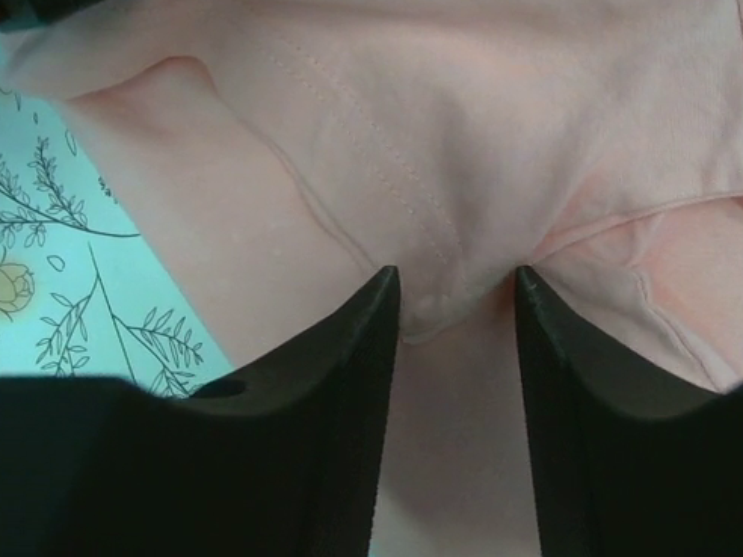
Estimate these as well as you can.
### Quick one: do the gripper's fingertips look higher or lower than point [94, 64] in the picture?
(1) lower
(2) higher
(1)

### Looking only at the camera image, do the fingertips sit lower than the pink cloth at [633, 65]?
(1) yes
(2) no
(1)

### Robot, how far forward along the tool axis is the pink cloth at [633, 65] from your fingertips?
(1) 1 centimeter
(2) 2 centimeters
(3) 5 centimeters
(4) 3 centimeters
(4)

